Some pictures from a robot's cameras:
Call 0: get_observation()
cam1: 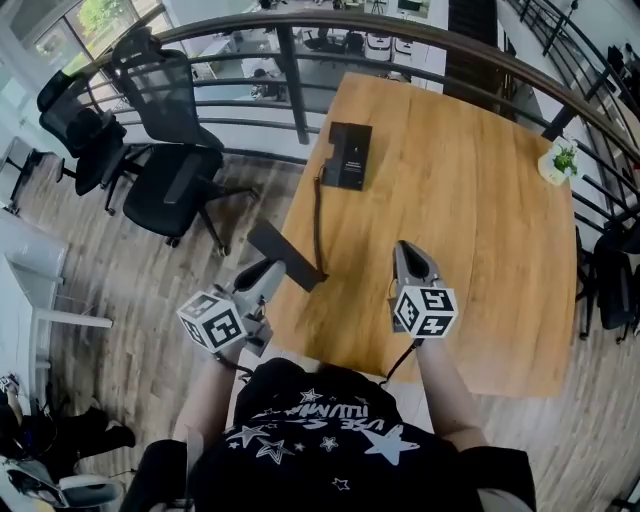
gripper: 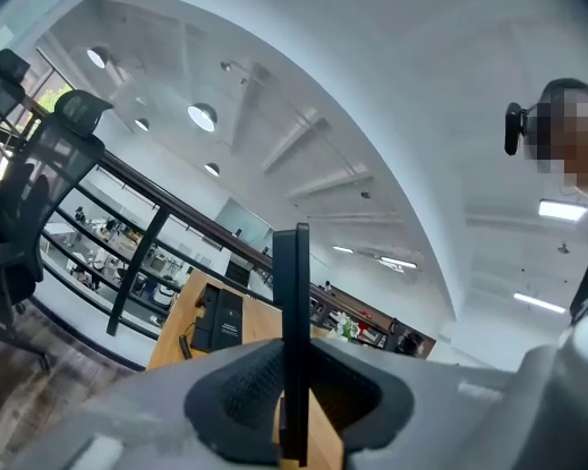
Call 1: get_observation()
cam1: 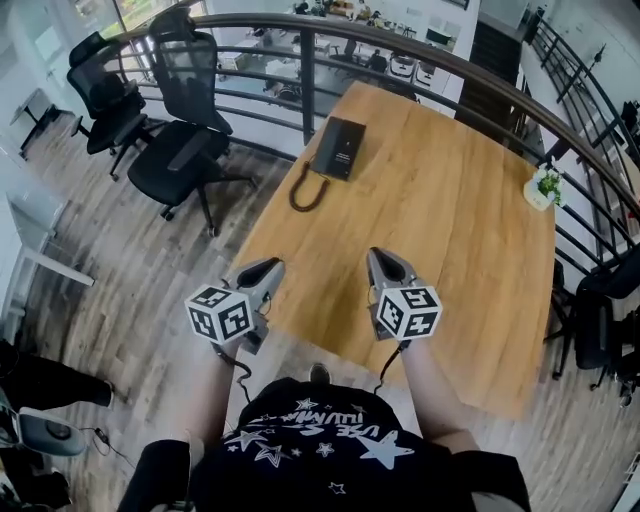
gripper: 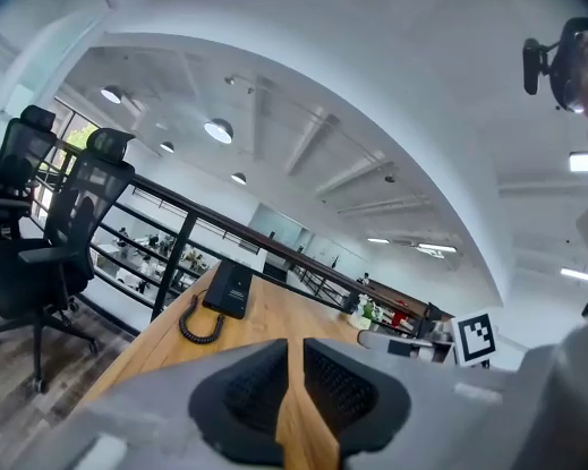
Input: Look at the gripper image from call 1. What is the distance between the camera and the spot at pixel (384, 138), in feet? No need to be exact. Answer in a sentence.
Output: The spot at pixel (384, 138) appears at a camera distance of 4 feet.
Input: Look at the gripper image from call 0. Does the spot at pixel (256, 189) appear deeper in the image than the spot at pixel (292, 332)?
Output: yes
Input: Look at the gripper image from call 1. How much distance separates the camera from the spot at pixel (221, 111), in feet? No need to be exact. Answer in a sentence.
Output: From where the picture was taken, the spot at pixel (221, 111) is about 12 feet away.
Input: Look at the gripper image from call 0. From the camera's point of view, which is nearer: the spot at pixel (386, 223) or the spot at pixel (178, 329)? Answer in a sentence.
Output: From the camera's viewpoint, the closer of the spot at pixel (386, 223) and the spot at pixel (178, 329) is the spot at pixel (178, 329).
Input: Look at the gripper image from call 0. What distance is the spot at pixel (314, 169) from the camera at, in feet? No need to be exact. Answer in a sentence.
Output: Seen from the camera, the spot at pixel (314, 169) lies at a depth of 14 feet.
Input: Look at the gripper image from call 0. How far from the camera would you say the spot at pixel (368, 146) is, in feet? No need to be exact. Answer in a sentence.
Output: From the look of it, the spot at pixel (368, 146) is 4 feet from the camera.
